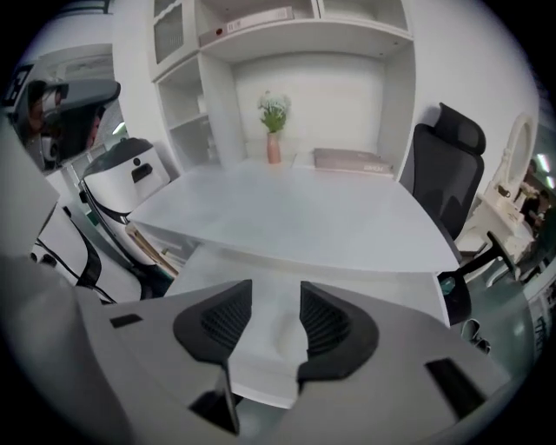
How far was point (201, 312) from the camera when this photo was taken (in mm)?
48

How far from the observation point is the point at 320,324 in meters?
0.076

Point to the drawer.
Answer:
[356,276]

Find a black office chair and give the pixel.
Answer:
(447, 173)

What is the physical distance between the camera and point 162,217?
12.58 inches

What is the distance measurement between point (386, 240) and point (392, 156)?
1.404 feet

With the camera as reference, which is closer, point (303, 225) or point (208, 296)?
point (208, 296)

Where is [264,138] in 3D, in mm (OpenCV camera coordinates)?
(-69, -425, 624)

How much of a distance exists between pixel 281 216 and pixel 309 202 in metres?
0.083

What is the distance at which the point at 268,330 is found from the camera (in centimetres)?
18.9

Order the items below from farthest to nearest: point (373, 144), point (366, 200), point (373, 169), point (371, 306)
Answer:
point (373, 144) → point (373, 169) → point (366, 200) → point (371, 306)

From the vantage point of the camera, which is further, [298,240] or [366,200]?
[366,200]

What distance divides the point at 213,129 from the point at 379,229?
0.617m

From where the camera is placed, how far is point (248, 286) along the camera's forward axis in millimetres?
97

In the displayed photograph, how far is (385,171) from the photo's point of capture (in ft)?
1.287

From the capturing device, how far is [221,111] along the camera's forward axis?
0.430m

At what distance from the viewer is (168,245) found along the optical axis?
0.344m

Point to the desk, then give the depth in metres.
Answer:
[286, 217], 0.278 metres

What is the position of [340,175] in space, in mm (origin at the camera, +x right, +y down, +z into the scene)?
(218, -155, 421)

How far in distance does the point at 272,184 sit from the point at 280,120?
27.7 cm
